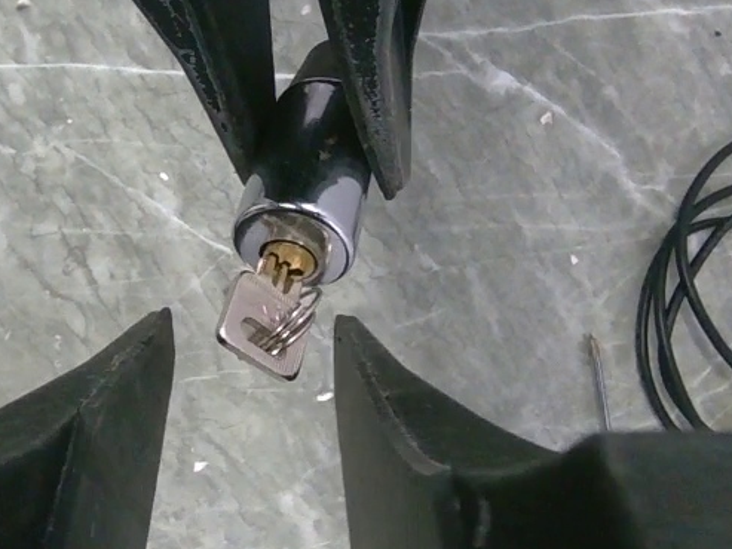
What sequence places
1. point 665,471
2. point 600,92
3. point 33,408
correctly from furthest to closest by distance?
point 600,92
point 33,408
point 665,471

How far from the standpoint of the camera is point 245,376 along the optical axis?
0.986 feet

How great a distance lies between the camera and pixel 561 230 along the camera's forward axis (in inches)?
14.20

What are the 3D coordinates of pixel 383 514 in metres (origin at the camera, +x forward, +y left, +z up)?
(0.085, -0.002, -0.031)

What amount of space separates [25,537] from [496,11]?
13.60 inches

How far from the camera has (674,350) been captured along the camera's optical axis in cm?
38.5

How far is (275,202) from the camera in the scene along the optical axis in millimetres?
118

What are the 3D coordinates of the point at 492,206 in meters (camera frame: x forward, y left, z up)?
(0.346, -0.064, 0.035)

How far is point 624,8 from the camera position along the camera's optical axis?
0.375 m

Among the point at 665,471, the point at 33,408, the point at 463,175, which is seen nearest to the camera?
the point at 665,471

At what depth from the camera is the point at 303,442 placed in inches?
12.24

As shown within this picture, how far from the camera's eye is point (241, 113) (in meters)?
0.125

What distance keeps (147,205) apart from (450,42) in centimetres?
17.7

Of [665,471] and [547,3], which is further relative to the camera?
[547,3]

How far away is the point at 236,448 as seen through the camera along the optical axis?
300 millimetres

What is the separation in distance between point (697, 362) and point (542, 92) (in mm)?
175

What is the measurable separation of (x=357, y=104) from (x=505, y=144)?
0.800 ft

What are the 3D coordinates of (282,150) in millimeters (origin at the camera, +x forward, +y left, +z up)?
(126, 17, 25)

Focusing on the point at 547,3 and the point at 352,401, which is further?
the point at 547,3

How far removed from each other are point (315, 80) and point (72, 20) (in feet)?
0.644

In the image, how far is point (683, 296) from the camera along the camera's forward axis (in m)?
0.367

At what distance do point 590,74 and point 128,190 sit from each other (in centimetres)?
25.5
